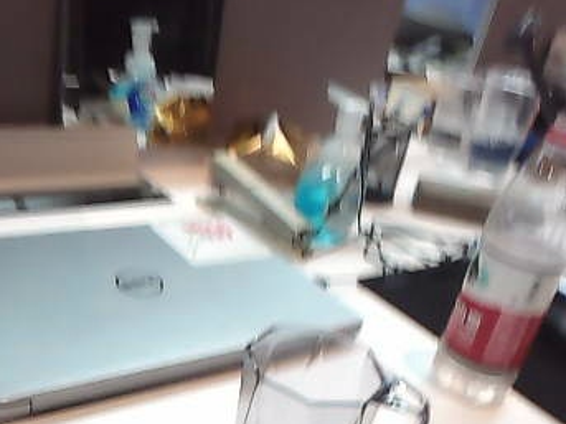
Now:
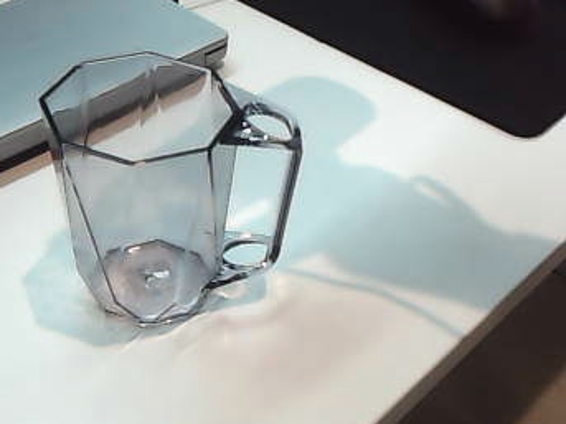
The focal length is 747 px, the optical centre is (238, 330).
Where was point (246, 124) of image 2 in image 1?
[392, 392]
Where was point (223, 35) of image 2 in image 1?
[359, 320]
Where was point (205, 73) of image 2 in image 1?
[363, 348]
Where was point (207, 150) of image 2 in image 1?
[363, 404]
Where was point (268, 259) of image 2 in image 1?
out of view
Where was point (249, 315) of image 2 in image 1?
out of view
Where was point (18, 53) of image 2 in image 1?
[204, 302]
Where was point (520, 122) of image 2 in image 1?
out of view
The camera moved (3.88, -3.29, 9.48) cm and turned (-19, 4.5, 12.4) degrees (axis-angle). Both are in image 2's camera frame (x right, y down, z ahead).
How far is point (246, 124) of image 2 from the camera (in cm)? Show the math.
Match in image 1: (392, 392)
Lens distortion: small
Corrected for the turn = (392, 392) rotated by (19, -4.5, -12.4) degrees = (318, 113)
Shift in x = 318 - 246 = 72 px
Pixels from centre = 318 - 238 = 80 px
Depth = (focal length × move right - pixels from centre × move ahead) / shift = (747 × 3.88 - 80 × 9.48) / 72 = (2898.36 - 758.4) / 72 = 2139.96 / 72 = 29.7 cm
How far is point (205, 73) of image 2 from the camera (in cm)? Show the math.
Match in image 1: (363, 348)
Lens distortion: small
Corrected for the turn = (363, 348) rotated by (19, -4.5, -12.4) degrees = (282, 73)
Shift in x = 282 - 205 = 77 px
Pixels from centre = 282 - 238 = 44 px
Depth = (focal length × move right - pixels from centre × move ahead) / shift = (747 × 3.88 - 44 × 9.48) / 77 = (2898.36 - 417.12) / 77 = 2481.24 / 77 = 32.2 cm
